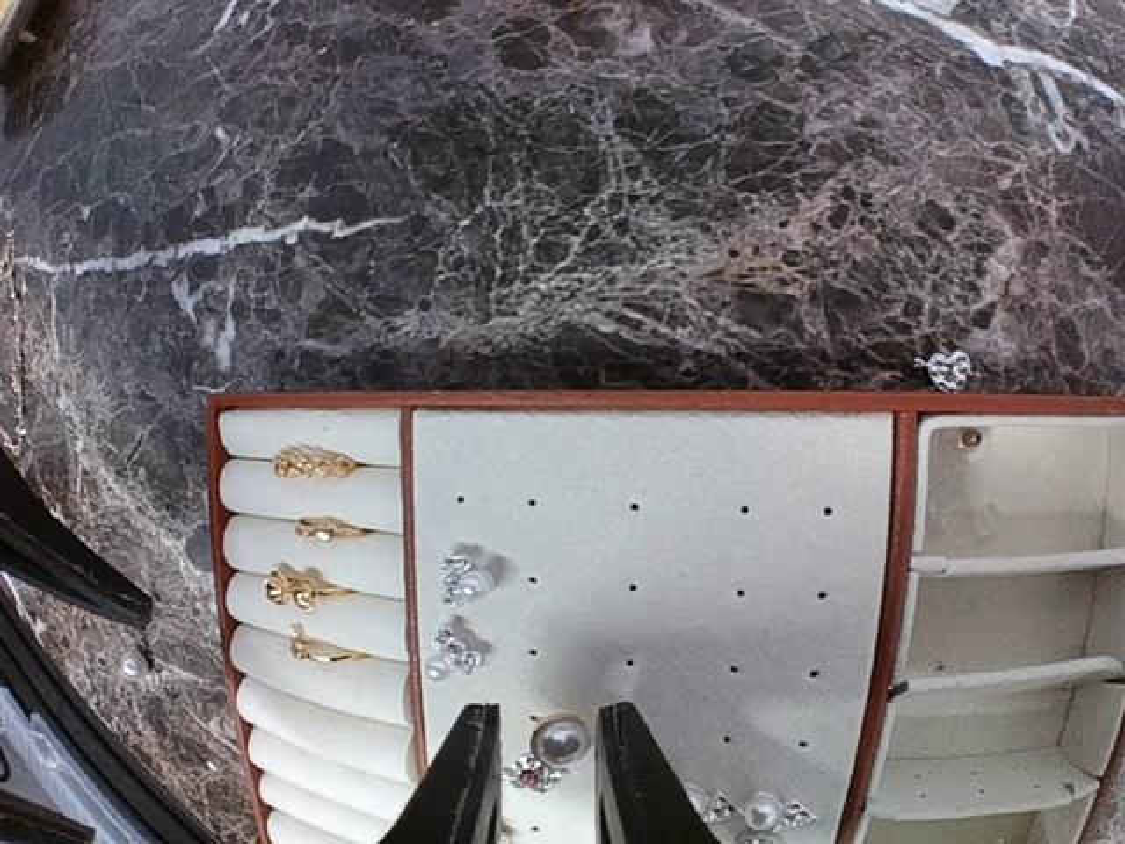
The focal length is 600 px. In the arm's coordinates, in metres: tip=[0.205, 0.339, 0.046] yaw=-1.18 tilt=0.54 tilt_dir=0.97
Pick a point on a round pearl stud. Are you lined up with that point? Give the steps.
Round pearl stud: pixel (559, 739)
Where the gripper would land: (569, 698)
Error right in the image ≈ -0.001 m
Error up in the image ≈ -0.008 m
Image right, in the arm's axes = (cos(yaw), sin(yaw)) = (cos(-1.18), sin(-1.18)) = (0.381, -0.925)
Image up, in the arm's axes = (-sin(yaw), cos(yaw)) = (0.925, 0.381)
Move = error right · image right + error up · image up = -0.001 · (0.381, -0.925) + (-0.008) · (0.925, 0.381) = (-0.008, -0.002) m
Goal = tip + move = (0.205, 0.339) + (-0.008, -0.002) = (0.197, 0.337) m
Distance to move = √((-0.008)² + (-0.002)²) = 0.008 m
Lined up (within 0.02 m)? 0.008 < 0.02, so yes
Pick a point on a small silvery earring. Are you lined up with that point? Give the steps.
Small silvery earring: pixel (466, 584)
Where the gripper would land: (569, 698)
Error right in the image ≈ -0.019 m
Error up in the image ≈ 0.022 m
Image right, in the arm's axes = (cos(yaw), sin(yaw)) = (cos(-1.18), sin(-1.18)) = (0.381, -0.925)
Image up, in the arm's axes = (-sin(yaw), cos(yaw)) = (0.925, 0.381)
Move = error right · image right + error up · image up = -0.019 · (0.381, -0.925) + 0.022 · (0.925, 0.381) = (0.013, 0.026) m
Goal = tip + move = (0.205, 0.339) + (0.013, 0.026) = (0.218, 0.365) m
Distance to move = √(0.013² + 0.026²) = 0.029 m
Lined up (within 0.02 m)? 0.029 ≥ 0.02, so no
